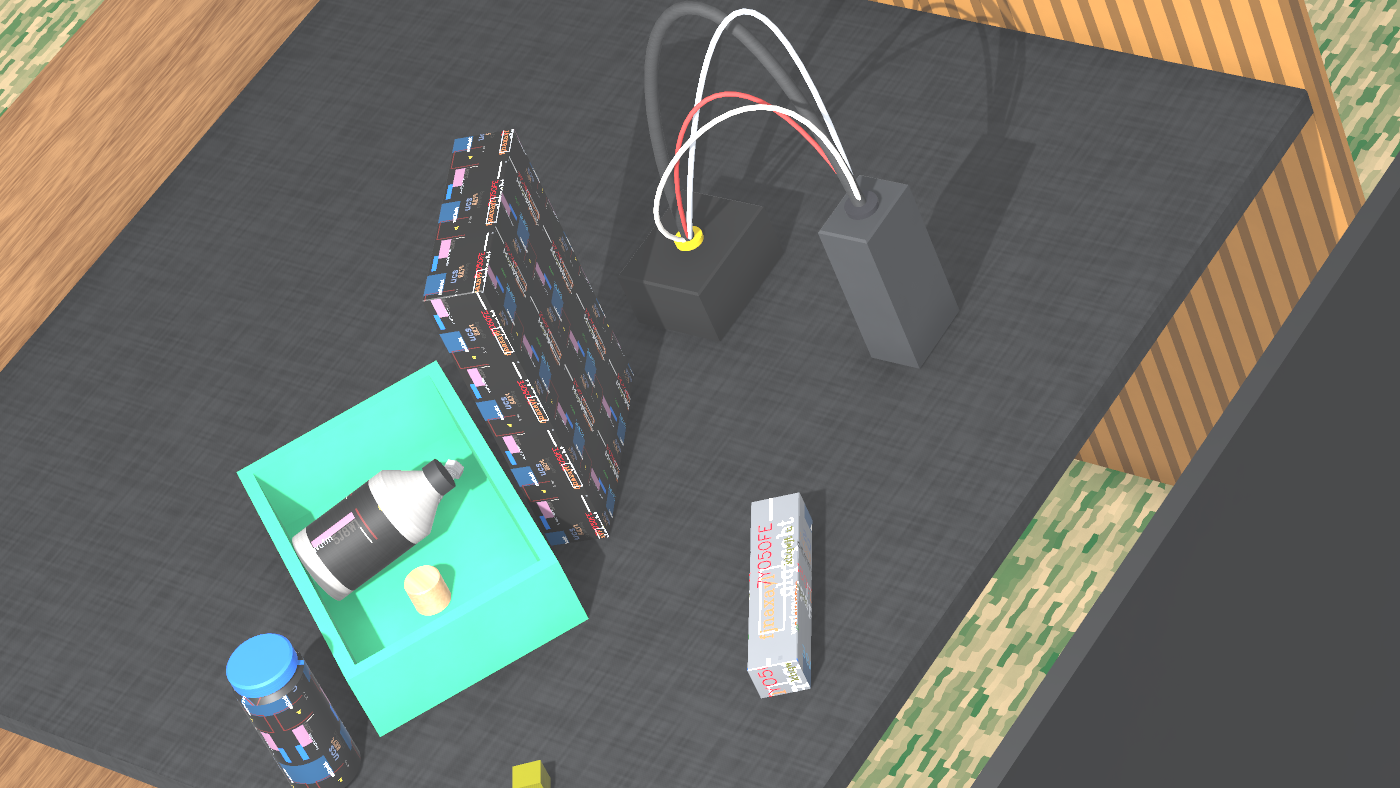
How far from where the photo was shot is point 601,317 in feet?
12.346

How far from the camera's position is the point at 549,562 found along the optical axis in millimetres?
3591

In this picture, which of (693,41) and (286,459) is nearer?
(286,459)

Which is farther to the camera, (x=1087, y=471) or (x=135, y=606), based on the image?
(x=1087, y=471)

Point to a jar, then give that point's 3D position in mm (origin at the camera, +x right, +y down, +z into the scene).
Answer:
(292, 713), at (-331, 259, 3518)

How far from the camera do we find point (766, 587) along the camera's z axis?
11.628 feet

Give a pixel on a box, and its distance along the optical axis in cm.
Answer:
(529, 337), 357.9 cm

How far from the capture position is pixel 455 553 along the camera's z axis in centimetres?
374.0

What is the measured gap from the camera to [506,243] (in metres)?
3.559

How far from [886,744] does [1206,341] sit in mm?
516

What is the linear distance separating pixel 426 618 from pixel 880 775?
2.420 ft

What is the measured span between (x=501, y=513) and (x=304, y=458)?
186 mm

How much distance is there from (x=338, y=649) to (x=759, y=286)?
529 mm

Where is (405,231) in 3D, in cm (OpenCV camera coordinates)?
(-27.6, -15.2, 406.3)

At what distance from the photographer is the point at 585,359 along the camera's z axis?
3.706m

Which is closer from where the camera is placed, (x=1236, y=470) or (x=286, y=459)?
(x=1236, y=470)

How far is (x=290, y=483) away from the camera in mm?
3808

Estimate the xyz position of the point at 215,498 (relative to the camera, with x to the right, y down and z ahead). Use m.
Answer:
(-0.435, 0.094, 3.894)

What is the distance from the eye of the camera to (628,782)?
11.476ft
